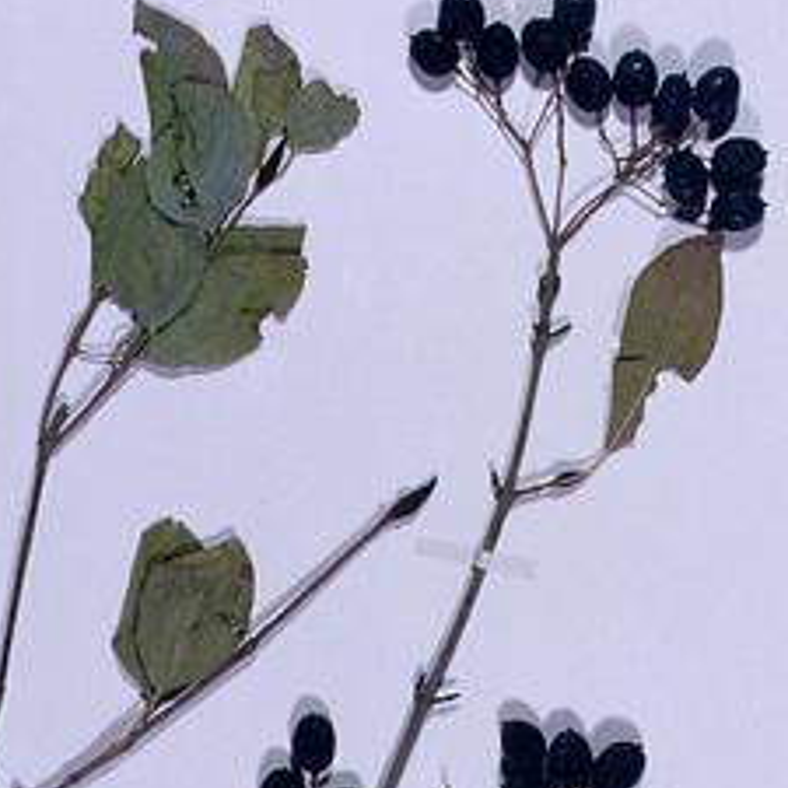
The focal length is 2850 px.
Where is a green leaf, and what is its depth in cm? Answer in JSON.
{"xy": [663, 330], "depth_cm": 66.4}
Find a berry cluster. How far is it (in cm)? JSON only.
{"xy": [604, 89], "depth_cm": 66.6}
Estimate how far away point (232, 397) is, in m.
0.672
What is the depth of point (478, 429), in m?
0.675
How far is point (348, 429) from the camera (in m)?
0.674
